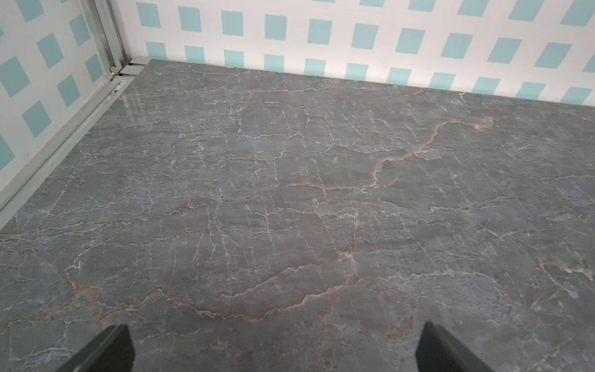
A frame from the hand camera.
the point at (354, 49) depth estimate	16.2 inches
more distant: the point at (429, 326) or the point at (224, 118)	the point at (224, 118)
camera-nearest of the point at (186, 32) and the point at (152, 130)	the point at (152, 130)
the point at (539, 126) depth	14.4 inches
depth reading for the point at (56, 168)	9.8 inches
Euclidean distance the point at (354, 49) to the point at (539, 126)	9.1 inches
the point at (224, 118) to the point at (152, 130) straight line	2.9 inches
